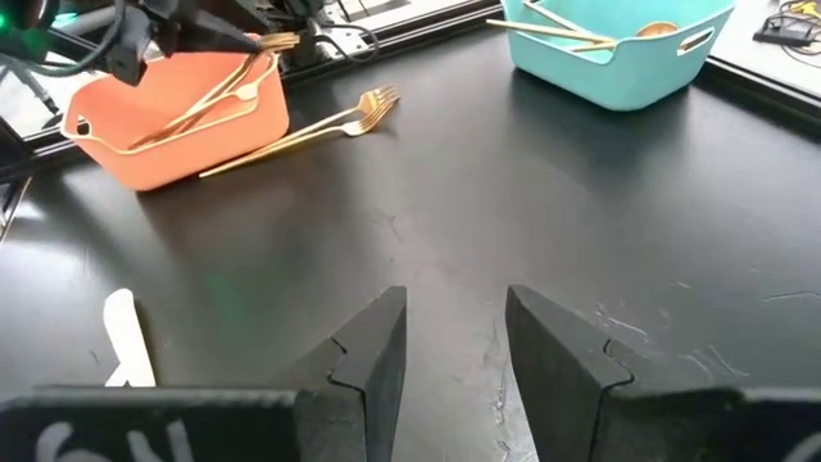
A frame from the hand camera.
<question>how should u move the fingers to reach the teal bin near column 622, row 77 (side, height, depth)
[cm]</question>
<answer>That's 17.9 cm to the right, 5.6 cm up and 31.2 cm forward.</answer>
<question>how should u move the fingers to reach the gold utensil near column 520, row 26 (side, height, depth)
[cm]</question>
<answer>That's 10.1 cm to the right, 10.8 cm up and 40.6 cm forward.</answer>
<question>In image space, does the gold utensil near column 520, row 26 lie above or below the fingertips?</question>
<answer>The gold utensil near column 520, row 26 appears above the fingertips in the 2D image.</answer>
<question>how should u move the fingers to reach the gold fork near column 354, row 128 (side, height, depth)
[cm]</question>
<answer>That's 8.0 cm to the left, 0.2 cm up and 37.4 cm forward.</answer>
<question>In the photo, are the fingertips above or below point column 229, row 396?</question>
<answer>The fingertips appear above point column 229, row 396 in the photo.</answer>
